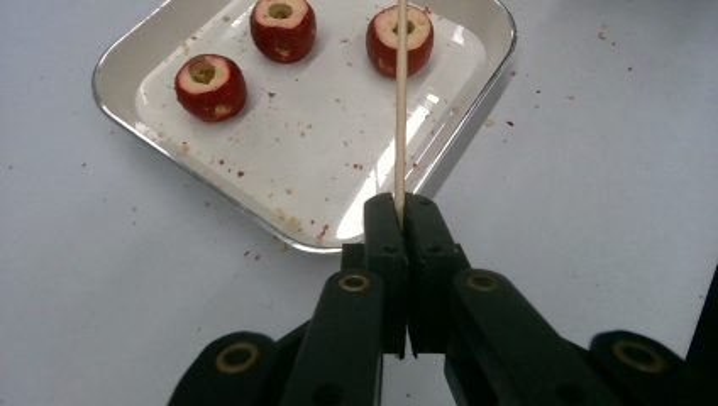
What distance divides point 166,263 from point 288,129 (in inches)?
2.95

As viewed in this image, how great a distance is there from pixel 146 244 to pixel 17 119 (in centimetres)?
9.6

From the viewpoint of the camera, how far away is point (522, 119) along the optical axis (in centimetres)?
17.0

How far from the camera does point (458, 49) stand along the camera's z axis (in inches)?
7.15

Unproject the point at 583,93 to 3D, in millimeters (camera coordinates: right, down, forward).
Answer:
(107, -52, 175)

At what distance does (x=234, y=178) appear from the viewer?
0.156m

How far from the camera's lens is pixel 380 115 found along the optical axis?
0.167 m

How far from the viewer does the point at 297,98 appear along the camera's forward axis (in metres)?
0.171

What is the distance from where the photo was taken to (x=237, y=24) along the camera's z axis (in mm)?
189

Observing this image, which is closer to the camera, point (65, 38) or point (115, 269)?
point (115, 269)

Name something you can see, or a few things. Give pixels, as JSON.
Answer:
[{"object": "thin wooden skewer", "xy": [400, 109]}]

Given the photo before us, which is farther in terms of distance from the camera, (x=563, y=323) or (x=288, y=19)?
(x=288, y=19)

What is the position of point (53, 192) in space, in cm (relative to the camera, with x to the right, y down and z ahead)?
(-13.2, -0.5, 15.7)

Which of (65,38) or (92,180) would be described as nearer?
(92,180)

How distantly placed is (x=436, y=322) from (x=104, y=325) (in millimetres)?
129

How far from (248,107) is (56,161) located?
3.47 inches

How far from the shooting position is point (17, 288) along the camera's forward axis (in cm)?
14.2

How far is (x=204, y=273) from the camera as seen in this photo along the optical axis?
0.144m
